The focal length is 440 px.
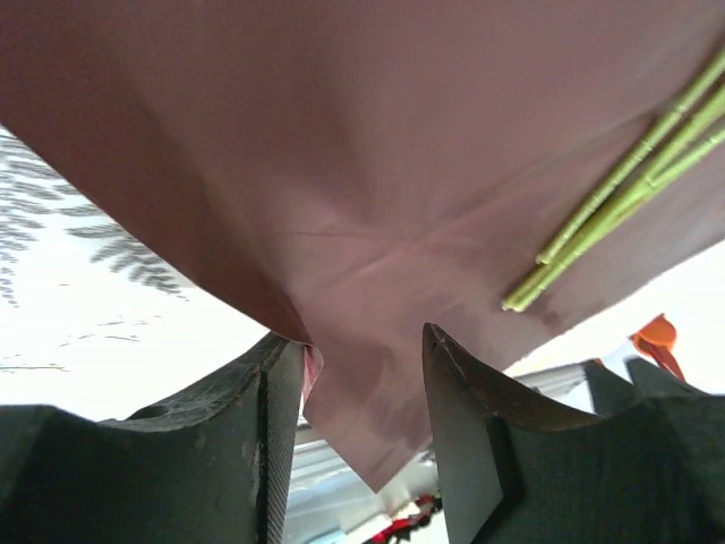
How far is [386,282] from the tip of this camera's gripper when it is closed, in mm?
38

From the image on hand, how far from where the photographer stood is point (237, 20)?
0.09 m

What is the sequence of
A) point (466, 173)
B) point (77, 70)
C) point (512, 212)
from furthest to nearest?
point (512, 212)
point (466, 173)
point (77, 70)

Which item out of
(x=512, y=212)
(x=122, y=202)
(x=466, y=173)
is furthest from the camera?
(x=512, y=212)

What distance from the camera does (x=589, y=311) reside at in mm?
392

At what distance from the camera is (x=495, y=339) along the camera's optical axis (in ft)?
1.00

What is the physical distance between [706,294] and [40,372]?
0.77 m

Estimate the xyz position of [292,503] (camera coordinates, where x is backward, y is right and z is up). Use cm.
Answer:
(-40.3, -6.0, -21.1)

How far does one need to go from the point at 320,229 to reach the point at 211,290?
0.04 metres

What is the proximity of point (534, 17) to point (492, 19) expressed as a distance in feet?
0.05

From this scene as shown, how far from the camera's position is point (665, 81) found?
18.0cm

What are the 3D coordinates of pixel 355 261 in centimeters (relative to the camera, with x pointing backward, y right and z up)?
(-16.2, -0.1, 0.4)

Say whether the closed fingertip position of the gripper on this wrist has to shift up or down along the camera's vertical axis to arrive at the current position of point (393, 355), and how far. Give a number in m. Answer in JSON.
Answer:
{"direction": "down", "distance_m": 0.024}

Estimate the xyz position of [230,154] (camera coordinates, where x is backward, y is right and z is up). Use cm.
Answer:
(-10.7, -3.1, 2.9)

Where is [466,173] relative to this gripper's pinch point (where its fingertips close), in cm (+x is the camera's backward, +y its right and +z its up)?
(-1.0, 3.8, 5.4)

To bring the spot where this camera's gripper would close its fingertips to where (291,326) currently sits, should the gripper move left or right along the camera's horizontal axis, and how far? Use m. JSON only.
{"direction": "left", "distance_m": 0.022}

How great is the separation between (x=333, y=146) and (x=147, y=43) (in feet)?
0.17

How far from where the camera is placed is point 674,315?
65.1 cm

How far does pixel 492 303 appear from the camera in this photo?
25.5cm

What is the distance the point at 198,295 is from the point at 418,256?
0.286ft

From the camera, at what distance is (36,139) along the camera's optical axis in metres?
0.08

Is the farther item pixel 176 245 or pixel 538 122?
pixel 538 122

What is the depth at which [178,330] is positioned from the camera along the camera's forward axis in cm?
14.4

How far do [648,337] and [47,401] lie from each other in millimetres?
763

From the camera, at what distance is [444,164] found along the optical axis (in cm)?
15.0

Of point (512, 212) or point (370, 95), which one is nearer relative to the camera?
point (370, 95)

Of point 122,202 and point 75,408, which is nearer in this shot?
point 122,202
